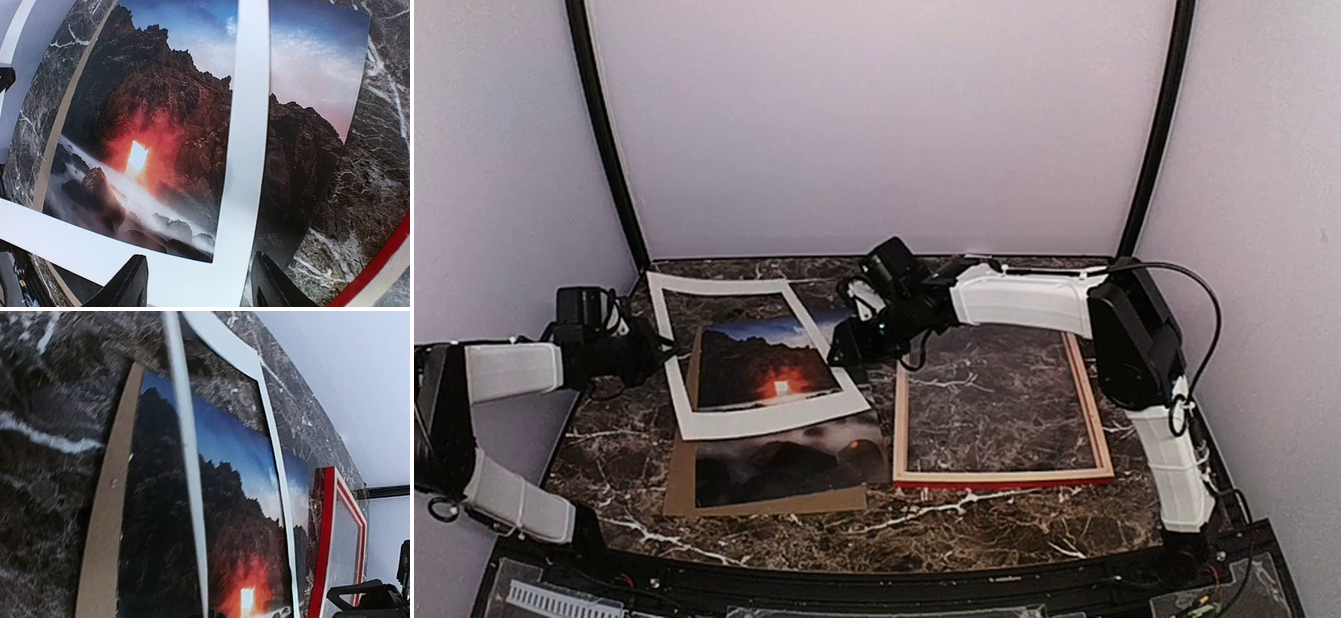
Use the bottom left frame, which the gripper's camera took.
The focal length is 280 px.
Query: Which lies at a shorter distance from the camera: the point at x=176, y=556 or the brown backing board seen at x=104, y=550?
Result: The brown backing board seen at x=104, y=550, it seems.
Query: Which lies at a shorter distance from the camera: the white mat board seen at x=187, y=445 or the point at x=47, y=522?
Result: The point at x=47, y=522, it seems.
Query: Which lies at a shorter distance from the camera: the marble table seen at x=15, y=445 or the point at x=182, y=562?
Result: The marble table seen at x=15, y=445, it seems.
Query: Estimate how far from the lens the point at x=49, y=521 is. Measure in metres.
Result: I'd say 0.138 metres.
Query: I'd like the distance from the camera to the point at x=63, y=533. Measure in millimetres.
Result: Depth: 142 millimetres.
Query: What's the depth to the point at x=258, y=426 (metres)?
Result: Roughly 0.317 metres from the viewpoint.
